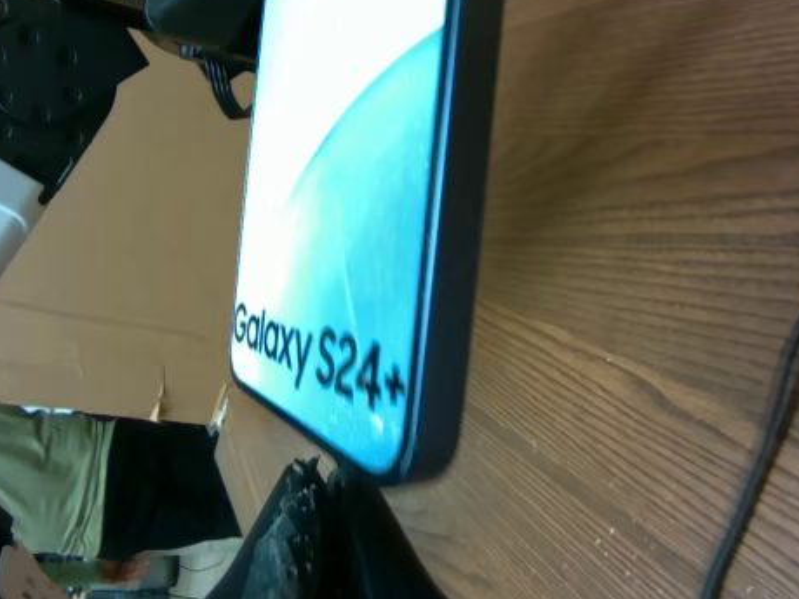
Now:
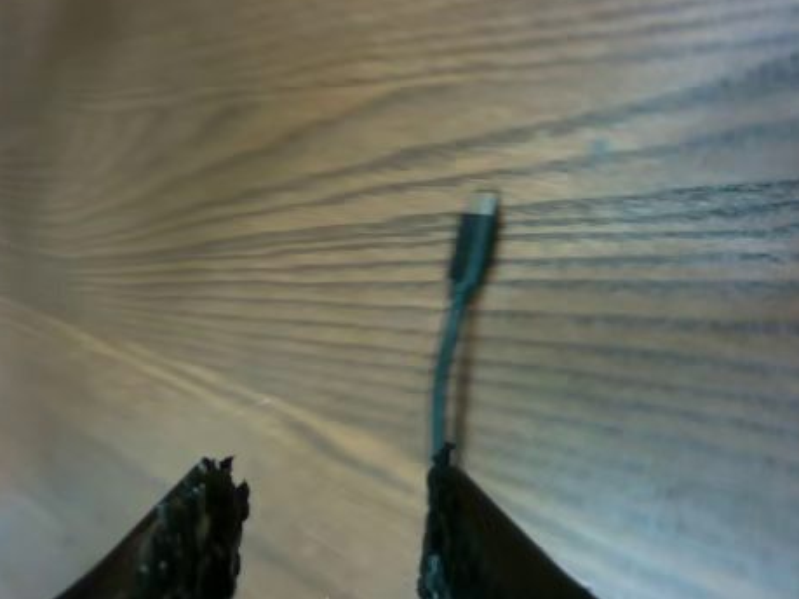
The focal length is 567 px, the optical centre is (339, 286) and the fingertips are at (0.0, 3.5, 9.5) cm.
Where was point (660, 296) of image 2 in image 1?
out of view
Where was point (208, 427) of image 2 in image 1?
[544, 373]
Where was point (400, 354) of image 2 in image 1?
[762, 336]
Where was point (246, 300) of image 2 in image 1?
[619, 280]
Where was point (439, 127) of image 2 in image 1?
out of view
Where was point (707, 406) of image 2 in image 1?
out of view
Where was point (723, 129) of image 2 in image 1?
out of view
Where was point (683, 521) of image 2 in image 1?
out of view
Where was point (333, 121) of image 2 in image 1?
[752, 157]
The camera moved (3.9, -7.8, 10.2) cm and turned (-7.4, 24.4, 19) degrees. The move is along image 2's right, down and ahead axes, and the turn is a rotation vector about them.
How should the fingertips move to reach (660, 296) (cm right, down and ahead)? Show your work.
In image 1: out of view, so can't triangulate
Depth ≈ 13.9 cm
Right of the camera = (x − centre x) × depth ÷ focal length = (660 − 339) × 13.9 ÷ 567 = 7.9 cm
Down from the camera = (y − centre y) × depth ÷ focal length = (296 − 286) × 13.9 ÷ 567 = 0.2 cm
Offset = (right, down, depth) − fingertips = (7.9, 0.2, 13.9) − (0.0, 3.5, 9.5) = (7.9, -3.3, 4.4) cm
Between the fingers? no
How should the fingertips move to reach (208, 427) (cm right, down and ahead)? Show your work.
In image 1: (544, 373)
Lens distortion: small
Corrected for the turn = (544, 373) rotated by (7.4, -24.4, -19) degrees = (302, 268)
Parallax in y = 268 − 427 = -159 px
Pixels from centre = 268 − 286 = -18 px
Depth = (focal length × move down − pixels from centre × move ahead) ÷ parallax = (567 × (-7.8) − (-18) × 10.2) ÷ (-159) = (-4422.6 − (-183.6)) ÷ (-159) = -4239 ÷ (-159) = 26.7 cm
Right of the camera = (x − centre x) × depth ÷ focal length = (208 − 339) × 26.7 ÷ 567 = -6.2 cm
Down from the camera = (y − centre y) × depth ÷ focal length = (427 − 286) × 26.7 ÷ 567 = 6.6 cm
Offset = (right, down, depth) − fingertips = (-6.2, 6.6, 26.7) − (0.0, 3.5, 9.5) = (-6.2, 3.1, 17.2) cm
Between the fingers? no
